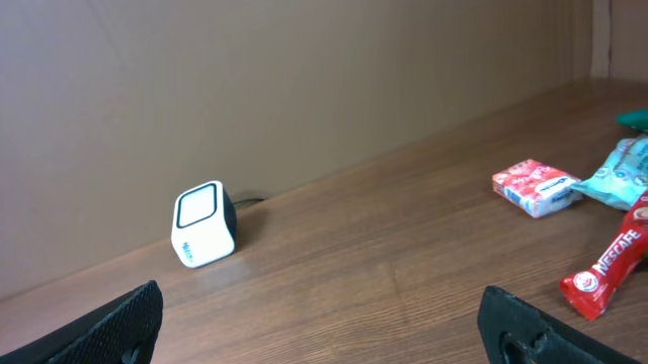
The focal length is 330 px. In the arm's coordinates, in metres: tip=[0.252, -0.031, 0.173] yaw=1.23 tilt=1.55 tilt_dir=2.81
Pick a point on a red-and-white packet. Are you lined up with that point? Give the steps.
Red-and-white packet: pixel (588, 287)
Spot straight below the gripper: below the image
Error right in the image ≈ 0.151 m
Error up in the image ≈ 0.117 m
Image right, in the arm's axes = (cos(yaw), sin(yaw)) = (cos(1.23), sin(1.23)) = (0.334, 0.942)
Image up, in the arm's axes = (-sin(yaw), cos(yaw)) = (-0.942, 0.334)
Move = error right · image right + error up · image up = 0.151 · (0.334, 0.942) + 0.117 · (-0.942, 0.334) = (-0.060, 0.181) m
New position = tip + move = (0.252, -0.031) + (-0.060, 0.181) = (0.192, 0.150) m
Length of the move = √((-0.060)² + 0.181²) = 0.191 m
Lined up (within 0.02 m)? 0.191 ≥ 0.02, so no
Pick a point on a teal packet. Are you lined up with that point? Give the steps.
Teal packet: pixel (618, 183)
Spot straight below the gripper: below the image
Error right in the image ≈ 0.233 m
Error up in the image ≈ 0.198 m
Image right, in the arm's axes = (cos(yaw), sin(yaw)) = (cos(1.23), sin(1.23)) = (0.334, 0.942)
Image up, in the arm's axes = (-sin(yaw), cos(yaw)) = (-0.942, 0.334)
Move = error right · image right + error up · image up = 0.233 · (0.334, 0.942) + 0.198 · (-0.942, 0.334) = (-0.109, 0.286) m
New position = tip + move = (0.252, -0.031) + (-0.109, 0.286) = (0.143, 0.255) m
Length of the move = √((-0.109)² + 0.286²) = 0.306 m
Lined up (within 0.02 m)? 0.306 ≥ 0.02, so no
